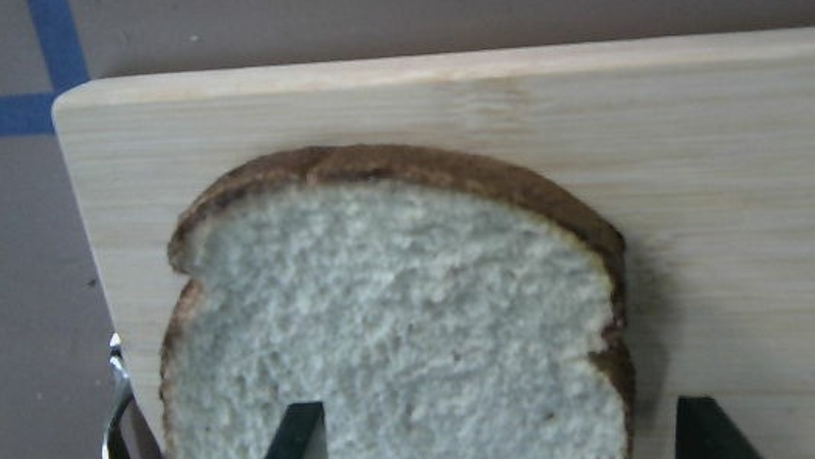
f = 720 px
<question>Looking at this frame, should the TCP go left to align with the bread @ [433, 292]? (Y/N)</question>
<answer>Y.</answer>
